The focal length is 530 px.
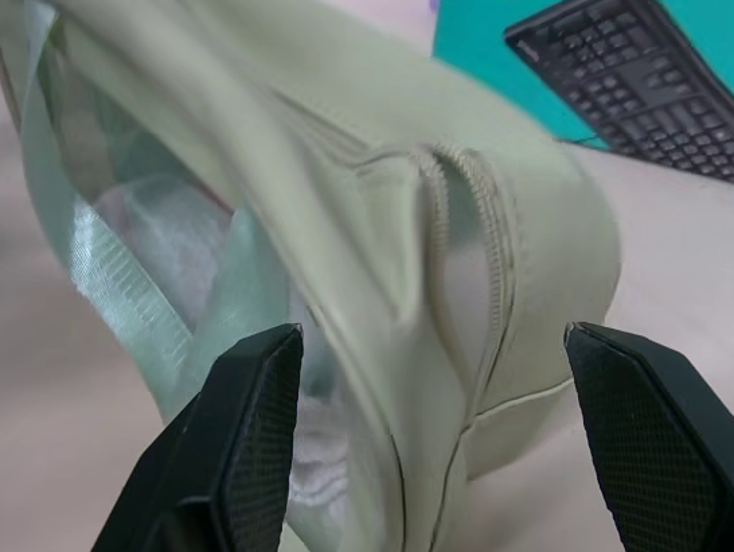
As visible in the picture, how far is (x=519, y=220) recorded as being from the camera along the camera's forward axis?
11.0cm

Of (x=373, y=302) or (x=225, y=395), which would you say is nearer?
(x=225, y=395)

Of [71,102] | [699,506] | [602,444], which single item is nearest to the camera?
[699,506]

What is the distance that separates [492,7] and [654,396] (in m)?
0.373

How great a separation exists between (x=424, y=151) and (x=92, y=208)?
0.150m

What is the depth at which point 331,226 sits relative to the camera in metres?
0.099

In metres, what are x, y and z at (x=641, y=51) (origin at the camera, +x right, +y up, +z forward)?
(0.191, 0.156, 0.362)

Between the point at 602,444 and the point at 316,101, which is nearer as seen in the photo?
the point at 602,444

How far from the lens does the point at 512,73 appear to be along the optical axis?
0.400 meters

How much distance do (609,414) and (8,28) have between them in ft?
0.705

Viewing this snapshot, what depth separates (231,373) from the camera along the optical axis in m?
0.077

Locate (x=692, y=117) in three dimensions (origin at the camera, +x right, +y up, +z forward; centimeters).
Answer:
(23.8, 11.5, 37.8)

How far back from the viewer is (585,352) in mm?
96

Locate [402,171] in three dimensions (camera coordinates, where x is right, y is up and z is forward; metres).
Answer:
(0.007, 0.020, 0.100)

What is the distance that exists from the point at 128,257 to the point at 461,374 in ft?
0.457

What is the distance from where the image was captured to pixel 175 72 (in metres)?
0.120

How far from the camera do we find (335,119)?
0.384ft

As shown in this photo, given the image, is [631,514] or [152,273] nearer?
[631,514]

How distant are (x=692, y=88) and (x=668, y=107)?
0.019 meters

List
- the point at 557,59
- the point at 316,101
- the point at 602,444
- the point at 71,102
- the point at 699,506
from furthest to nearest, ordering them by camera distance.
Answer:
the point at 557,59
the point at 71,102
the point at 316,101
the point at 602,444
the point at 699,506

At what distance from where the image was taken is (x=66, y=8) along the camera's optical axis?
0.473 ft

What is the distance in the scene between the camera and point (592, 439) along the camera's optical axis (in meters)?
0.093

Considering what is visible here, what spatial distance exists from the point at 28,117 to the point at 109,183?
3.3 centimetres
